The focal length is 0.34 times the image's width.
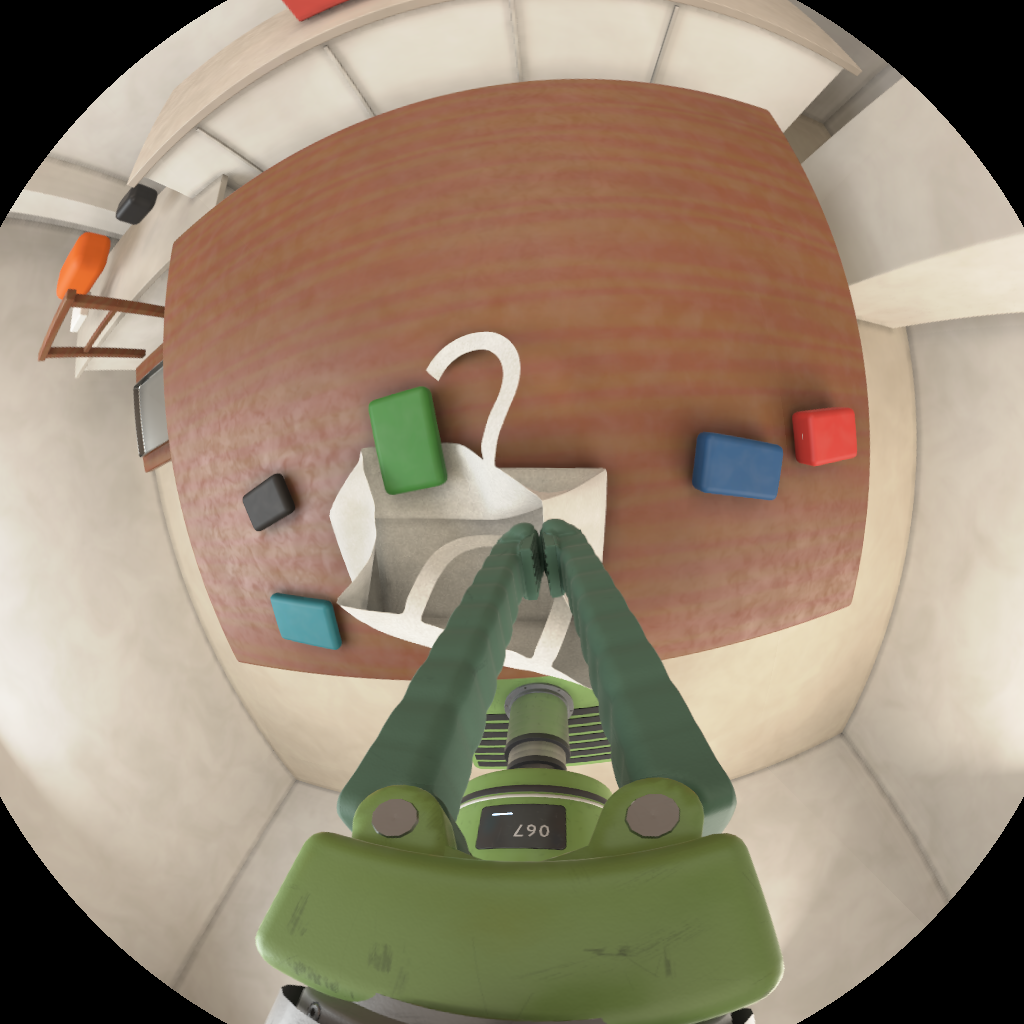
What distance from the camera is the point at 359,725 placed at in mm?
1699

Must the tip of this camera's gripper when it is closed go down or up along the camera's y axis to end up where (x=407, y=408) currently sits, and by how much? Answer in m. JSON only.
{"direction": "up", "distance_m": 0.175}

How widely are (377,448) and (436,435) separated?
0.093 m

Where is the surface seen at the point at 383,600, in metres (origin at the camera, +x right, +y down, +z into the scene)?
(-0.232, 0.160, 0.595)

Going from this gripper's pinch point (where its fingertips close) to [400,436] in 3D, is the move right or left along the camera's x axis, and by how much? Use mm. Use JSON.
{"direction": "left", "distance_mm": 181}

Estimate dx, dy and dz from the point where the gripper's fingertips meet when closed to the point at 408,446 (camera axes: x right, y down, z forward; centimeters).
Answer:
(-16.9, -12.1, 25.7)

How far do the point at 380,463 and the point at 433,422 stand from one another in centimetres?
10.2

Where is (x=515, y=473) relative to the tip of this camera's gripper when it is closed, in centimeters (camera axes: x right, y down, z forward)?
(-1.5, -8.3, 28.4)

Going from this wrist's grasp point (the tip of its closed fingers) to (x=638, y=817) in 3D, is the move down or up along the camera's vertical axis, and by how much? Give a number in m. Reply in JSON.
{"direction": "down", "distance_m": 0.023}

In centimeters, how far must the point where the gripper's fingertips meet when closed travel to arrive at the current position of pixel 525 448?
30.7

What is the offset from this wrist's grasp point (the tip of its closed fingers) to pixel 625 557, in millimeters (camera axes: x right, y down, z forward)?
(162, 46, 311)

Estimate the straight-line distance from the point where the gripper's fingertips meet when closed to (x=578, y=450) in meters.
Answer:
0.311

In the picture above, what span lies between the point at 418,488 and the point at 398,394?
142 mm

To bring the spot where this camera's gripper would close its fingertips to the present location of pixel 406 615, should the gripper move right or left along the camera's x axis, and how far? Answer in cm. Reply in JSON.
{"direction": "left", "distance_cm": 15.3}

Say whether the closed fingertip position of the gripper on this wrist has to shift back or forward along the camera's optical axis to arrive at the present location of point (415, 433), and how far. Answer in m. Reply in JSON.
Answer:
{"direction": "forward", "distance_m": 0.252}

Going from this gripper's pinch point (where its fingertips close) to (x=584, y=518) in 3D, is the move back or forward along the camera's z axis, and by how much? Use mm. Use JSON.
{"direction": "forward", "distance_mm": 187}

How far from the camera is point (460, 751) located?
0.078 m

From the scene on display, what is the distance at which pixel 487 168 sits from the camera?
0.396 m

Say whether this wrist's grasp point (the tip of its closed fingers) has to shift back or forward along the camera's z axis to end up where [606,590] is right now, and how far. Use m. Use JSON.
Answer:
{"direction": "back", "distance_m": 0.097}

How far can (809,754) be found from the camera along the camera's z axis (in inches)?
59.89
